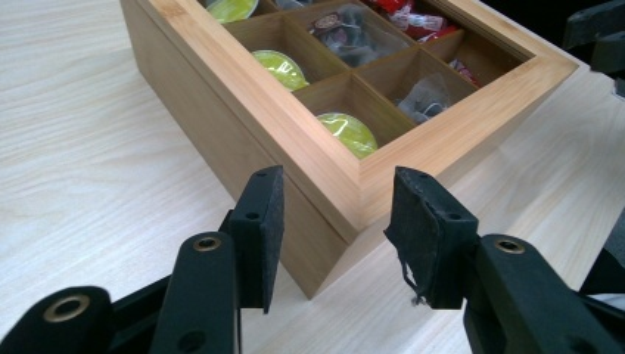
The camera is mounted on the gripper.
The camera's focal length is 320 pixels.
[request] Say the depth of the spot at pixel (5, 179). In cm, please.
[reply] 18.8 cm
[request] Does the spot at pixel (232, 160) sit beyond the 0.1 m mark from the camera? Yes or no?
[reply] Yes
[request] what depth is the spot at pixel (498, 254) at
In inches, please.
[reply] 2.6 in
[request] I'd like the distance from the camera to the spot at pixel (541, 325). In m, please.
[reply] 0.049 m
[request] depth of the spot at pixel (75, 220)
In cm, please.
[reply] 18.1 cm
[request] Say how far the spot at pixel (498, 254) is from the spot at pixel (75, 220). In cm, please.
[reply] 20.9 cm
